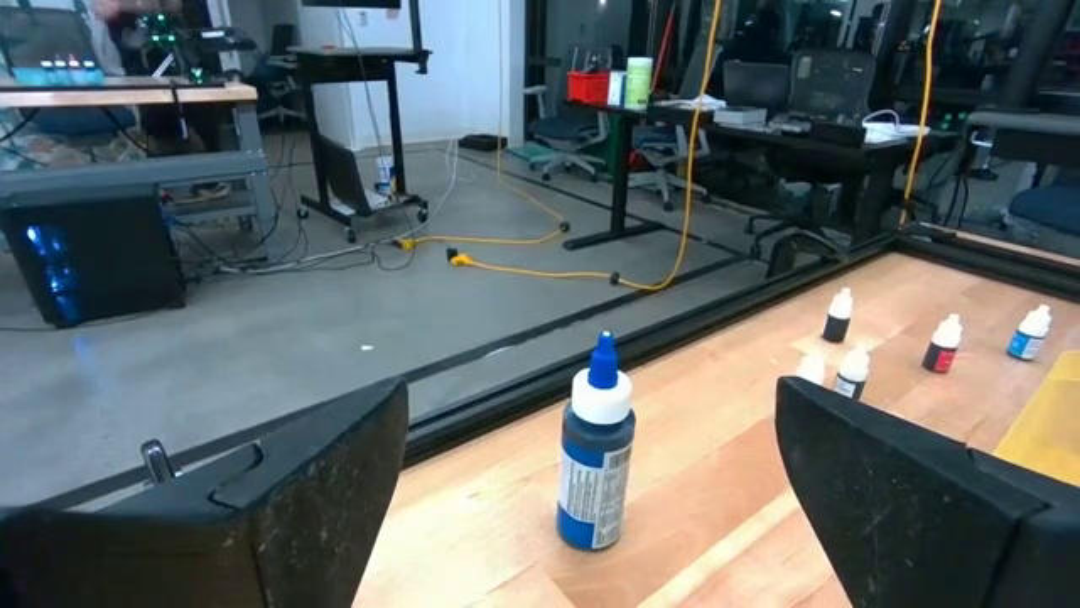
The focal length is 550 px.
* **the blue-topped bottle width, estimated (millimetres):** 32
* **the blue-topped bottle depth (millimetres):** 248
